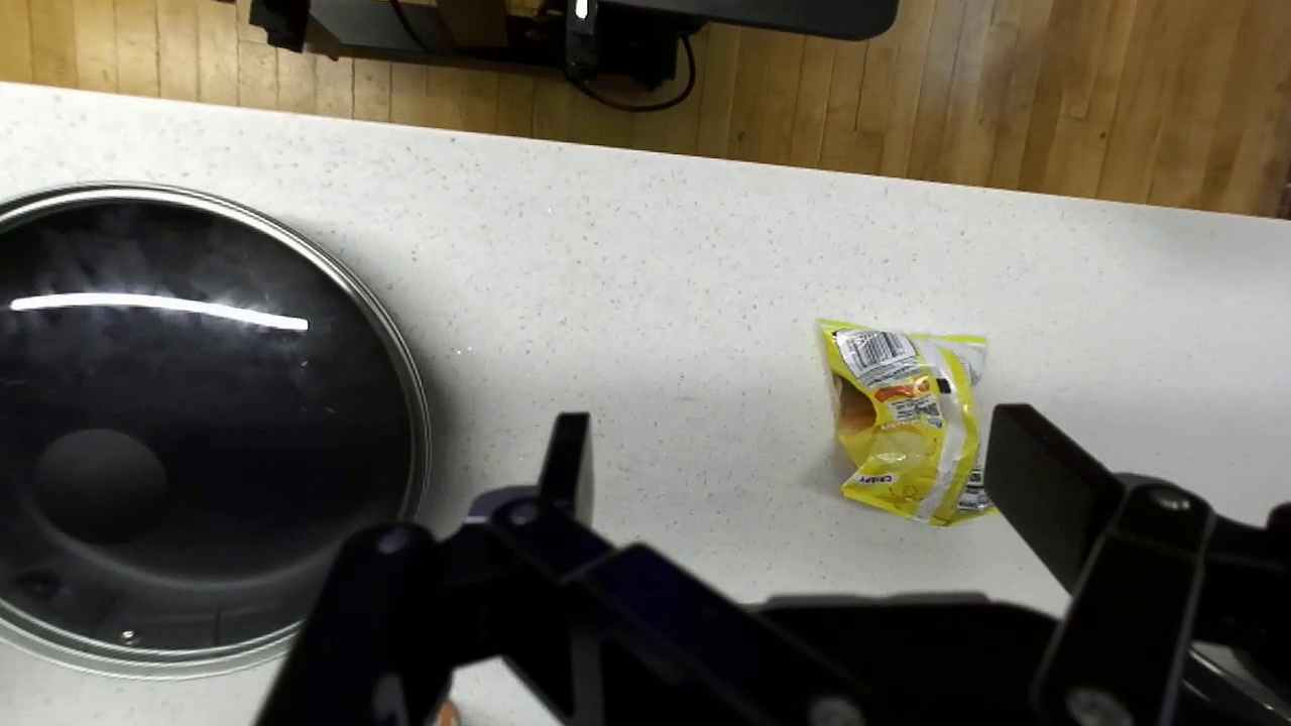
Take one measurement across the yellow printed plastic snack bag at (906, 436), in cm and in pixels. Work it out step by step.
True size: about 12.2 cm
Edges: (903, 333), (910, 518)
Size in the image = sqrt((910 - 903)^2 + (518 - 333)^2) = 185 px
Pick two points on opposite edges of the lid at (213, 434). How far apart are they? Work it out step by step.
True size: about 26.8 cm
Edges: (213, 198), (213, 658)
Size in the image = 658 - 198 = 460 px
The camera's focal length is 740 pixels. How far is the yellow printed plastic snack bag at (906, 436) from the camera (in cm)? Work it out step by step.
Distance from the camera = focal length * true size / size in the image = 740 * 12.2 / 185 = 48.8 cm
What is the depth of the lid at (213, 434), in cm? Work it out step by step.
Distance from the camera = focal length * true size / size in the image = 740 * 26.8 / 460 = 43.1 cm
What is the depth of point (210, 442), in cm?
45.6
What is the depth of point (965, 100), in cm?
140.8
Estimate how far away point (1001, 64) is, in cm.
140.7
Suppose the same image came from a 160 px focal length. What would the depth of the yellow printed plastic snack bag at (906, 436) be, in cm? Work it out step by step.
Distance from the camera = focal length * true size / size in the image = 160 * 12.2 / 185 = 10.6 cm
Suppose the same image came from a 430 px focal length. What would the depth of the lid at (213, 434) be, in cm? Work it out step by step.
Distance from the camera = focal length * true size / size in the image = 430 * 26.8 / 460 = 25.1 cm
